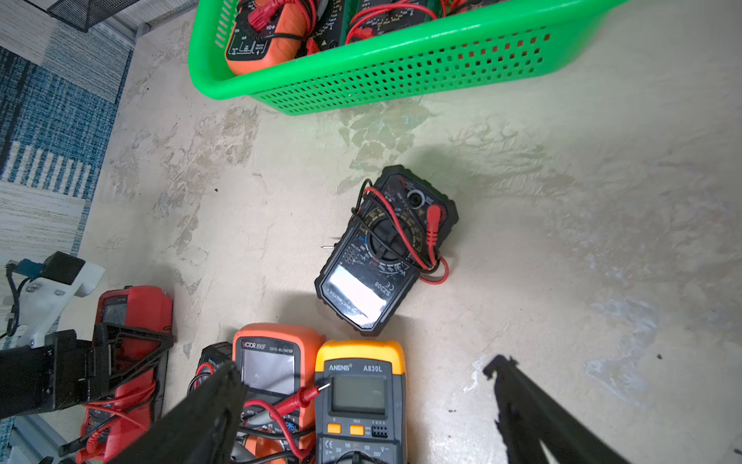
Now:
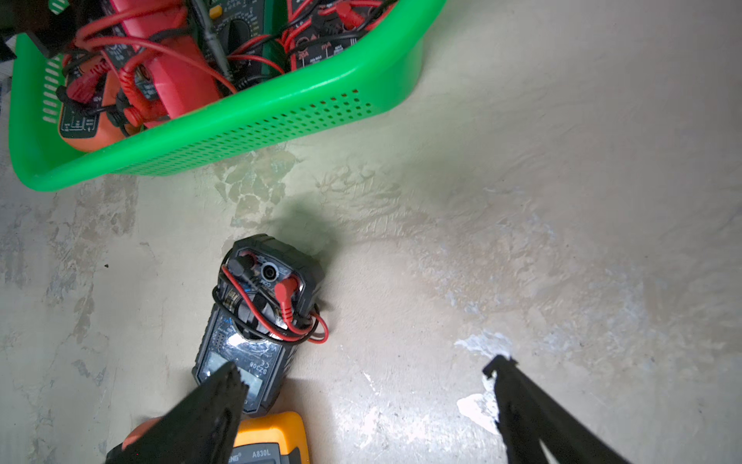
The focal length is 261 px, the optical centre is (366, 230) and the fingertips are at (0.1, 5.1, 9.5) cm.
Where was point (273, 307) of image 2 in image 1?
[412, 232]
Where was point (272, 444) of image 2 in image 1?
[384, 362]
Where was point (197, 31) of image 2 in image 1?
out of view
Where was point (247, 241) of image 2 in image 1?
[397, 168]
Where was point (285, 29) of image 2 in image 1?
out of view
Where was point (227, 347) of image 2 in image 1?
[356, 264]
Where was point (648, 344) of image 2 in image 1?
out of view
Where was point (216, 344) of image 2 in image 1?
[346, 259]
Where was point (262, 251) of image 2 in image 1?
[412, 179]
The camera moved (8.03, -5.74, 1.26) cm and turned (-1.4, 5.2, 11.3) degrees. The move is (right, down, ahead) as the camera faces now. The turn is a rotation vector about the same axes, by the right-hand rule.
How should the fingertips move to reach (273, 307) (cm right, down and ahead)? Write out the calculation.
Same point in image 1: (412, 232)
Lens distortion: small
Without the rotation = (412, 232) rotated by (1.4, -5.2, -11.3) degrees = (387, 219)
Disparity in x = 387 - 273 = 114 px
Pixels from centre = 387 - 366 = 21 px
Depth = (focal length * move right - pixels from centre * move ahead) / disparity = (261 * 8.03 - 21 * 1.26) / 114 = (2095.83 - 26.46) / 114 = 2069.37 / 114 = 18.2 cm
Right of the camera ~ -6.5 cm
Down from the camera ~ 5.0 cm
From the fingertips = (right, down, depth) - fingertips = (-6.5, 5.0, 18.2) - (0.1, 5.1, 9.5) = (-6.6, -0.1, 8.7) cm
Is that point where the fingertips would close? no
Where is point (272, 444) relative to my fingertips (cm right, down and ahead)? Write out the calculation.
Same point in image 1: (384, 362)
Lens distortion: small
Without the rotation = (384, 362) rotated by (1.4, -5.2, -11.3) degrees = (385, 350)
Disparity in x = 385 - 272 = 113 px
Pixels from centre = 385 - 366 = 19 px
Depth = (focal length * move right - pixels from centre * move ahead) / disparity = (261 * 8.03 - 19 * 1.26) / 113 = (2095.83 - 23.94) / 113 = 2071.89 / 113 = 18.3 cm
Right of the camera ~ -6.7 cm
Down from the camera ~ 14.0 cm
From the fingertips = (right, down, depth) - fingertips = (-6.7, 14.0, 18.3) - (0.1, 5.1, 9.5) = (-6.8, 8.9, 8.8) cm
Is that point where the fingertips would close? no
